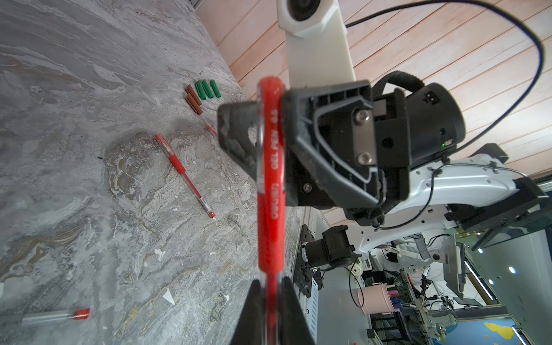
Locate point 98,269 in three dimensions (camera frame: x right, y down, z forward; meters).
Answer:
(-0.168, 0.084, 0.189)

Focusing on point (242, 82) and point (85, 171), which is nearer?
point (85, 171)

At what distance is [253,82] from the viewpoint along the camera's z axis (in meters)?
0.695

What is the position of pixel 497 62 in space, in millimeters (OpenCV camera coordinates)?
(623, -297, 531)

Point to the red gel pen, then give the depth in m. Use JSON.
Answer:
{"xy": [270, 178], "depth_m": 0.069}

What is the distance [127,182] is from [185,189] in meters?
0.080

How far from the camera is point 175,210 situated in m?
0.280

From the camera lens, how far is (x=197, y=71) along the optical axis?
0.465m

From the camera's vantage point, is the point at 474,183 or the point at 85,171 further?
the point at 474,183

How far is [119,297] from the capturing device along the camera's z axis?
0.637ft

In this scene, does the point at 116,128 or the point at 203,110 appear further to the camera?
the point at 203,110

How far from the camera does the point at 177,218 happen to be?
0.278 meters

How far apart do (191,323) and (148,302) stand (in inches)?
2.40

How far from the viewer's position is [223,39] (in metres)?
0.657

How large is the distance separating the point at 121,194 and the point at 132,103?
0.137 m

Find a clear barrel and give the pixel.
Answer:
(45, 318)

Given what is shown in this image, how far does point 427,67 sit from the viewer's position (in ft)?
1.872

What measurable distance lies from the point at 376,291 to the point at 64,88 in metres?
0.991

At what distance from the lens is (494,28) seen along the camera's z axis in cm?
50.7
